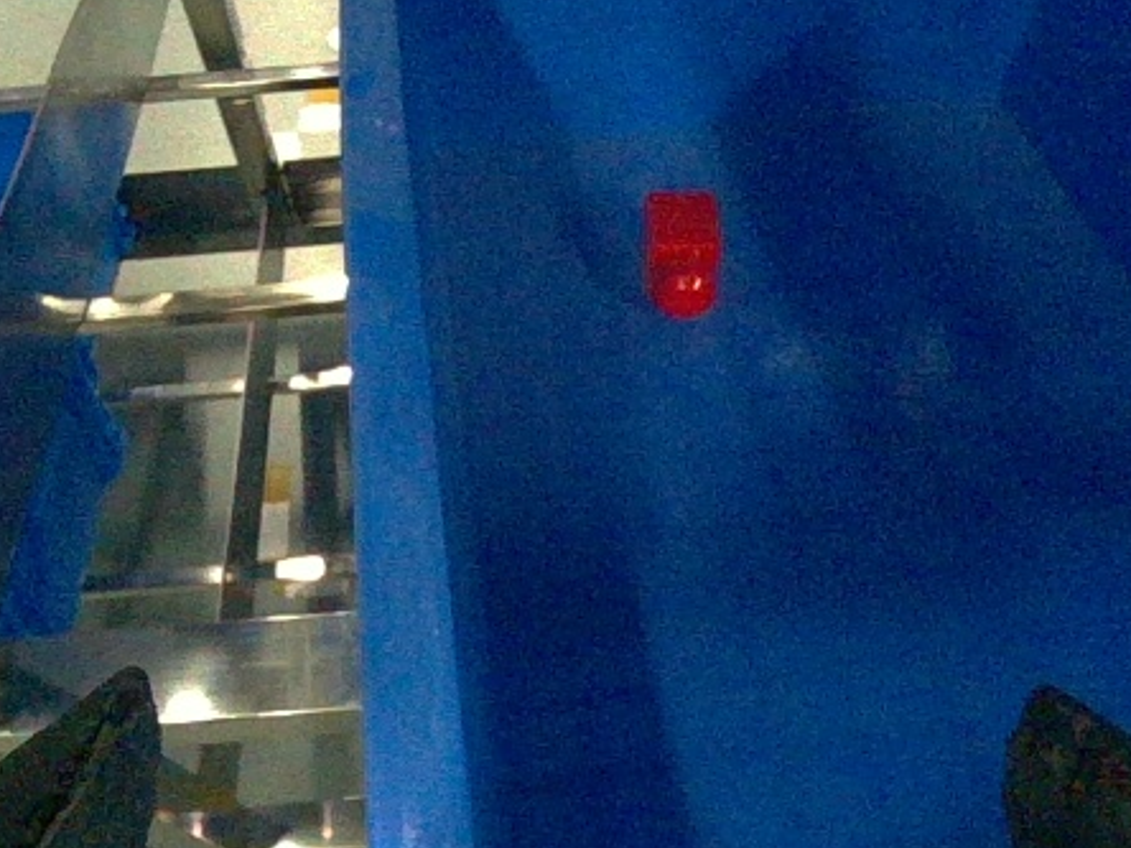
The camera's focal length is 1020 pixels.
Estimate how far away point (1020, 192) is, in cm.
50.9
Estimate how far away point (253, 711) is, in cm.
37.5
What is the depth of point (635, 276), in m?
0.484
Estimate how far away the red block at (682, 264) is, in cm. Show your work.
Real span ≈ 6.1 cm
Edge pixels: (682, 189), (682, 319)
Span in pixels = 319 - 189 = 130 px
Depth = focal length · real span / span in pixels = 1020 · 6.1 / 130 = 47.9 cm
